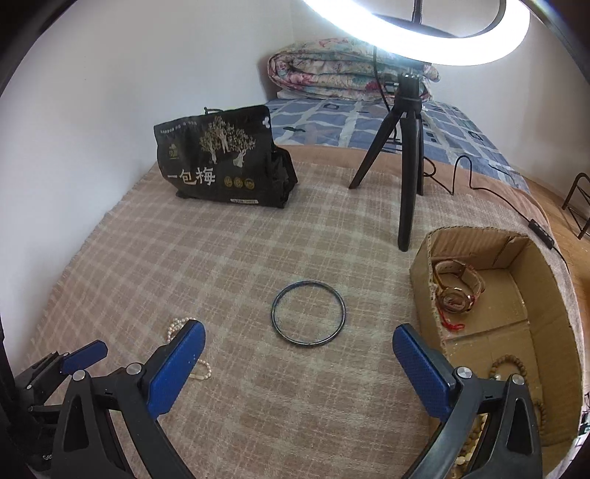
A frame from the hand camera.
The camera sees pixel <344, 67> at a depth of 69.7 cm.
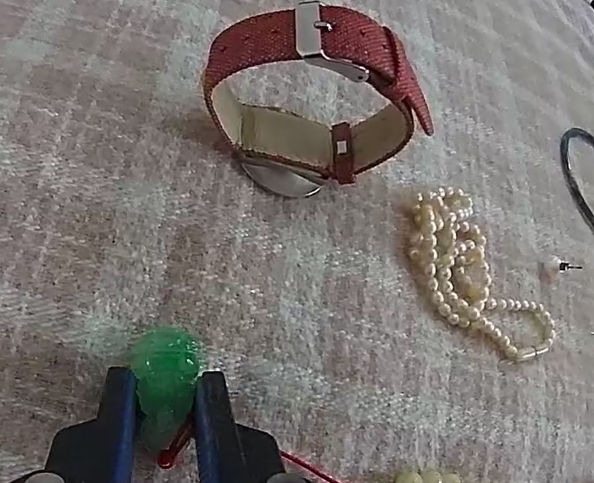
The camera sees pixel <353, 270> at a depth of 15.5 cm.
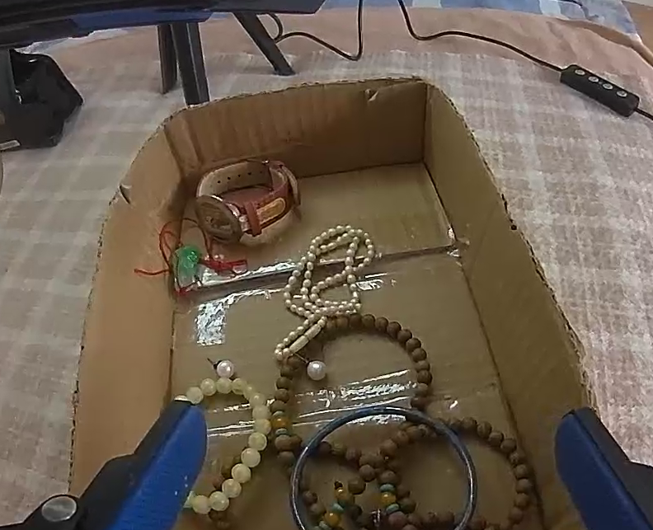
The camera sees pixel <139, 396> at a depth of 20.7 cm.
